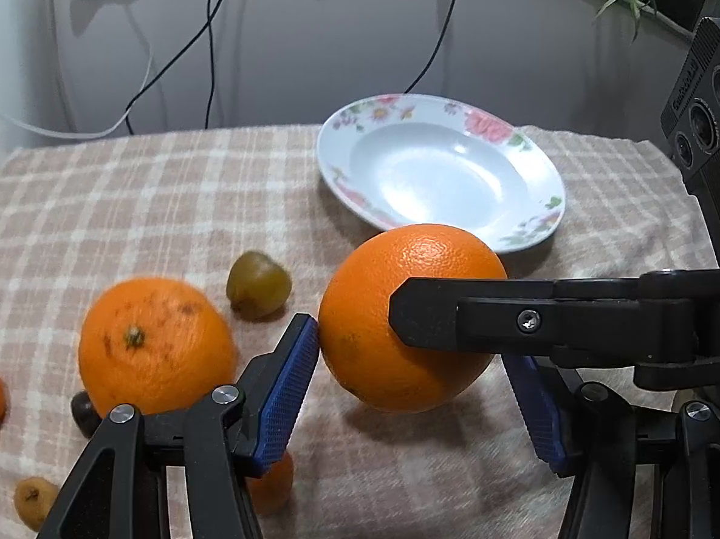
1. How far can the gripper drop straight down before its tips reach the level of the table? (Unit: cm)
The fingertips are 5.4 cm off the table.
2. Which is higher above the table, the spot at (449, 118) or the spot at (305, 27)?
The one that's higher is the spot at (305, 27).
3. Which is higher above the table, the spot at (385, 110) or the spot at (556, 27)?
Of the spot at (385, 110) and the spot at (556, 27), the spot at (556, 27) is higher.
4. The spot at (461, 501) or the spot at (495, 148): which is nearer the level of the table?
The one that's lower is the spot at (461, 501).
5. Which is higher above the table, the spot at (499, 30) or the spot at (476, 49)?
Of the spot at (499, 30) and the spot at (476, 49), the spot at (499, 30) is higher.
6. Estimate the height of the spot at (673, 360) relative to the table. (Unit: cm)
Relative to the table, the height of the spot at (673, 360) is 12.8 cm.
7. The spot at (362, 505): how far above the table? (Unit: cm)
The spot at (362, 505) is 0.0 cm above the table.
